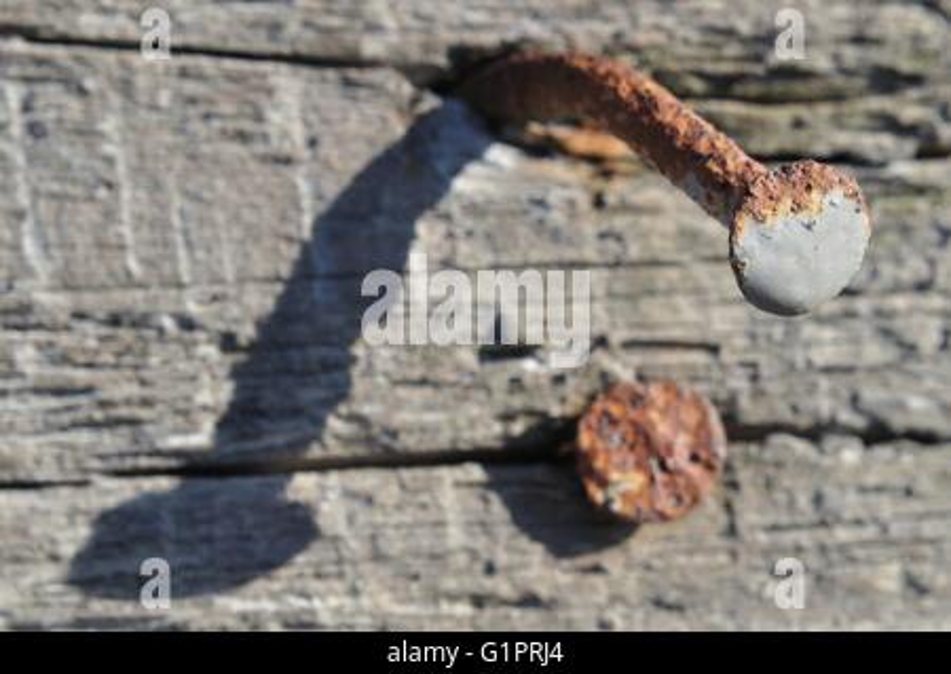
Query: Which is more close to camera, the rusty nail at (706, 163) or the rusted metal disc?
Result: the rusty nail
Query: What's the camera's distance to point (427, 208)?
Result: 13.8 cm
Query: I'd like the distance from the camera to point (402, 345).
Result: 13.9 cm
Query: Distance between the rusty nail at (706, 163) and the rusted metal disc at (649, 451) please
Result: 3.2 cm
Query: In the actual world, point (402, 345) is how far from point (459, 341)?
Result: 0.4 cm
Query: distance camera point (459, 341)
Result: 14.0 cm
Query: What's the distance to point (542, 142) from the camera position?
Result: 14.1 cm
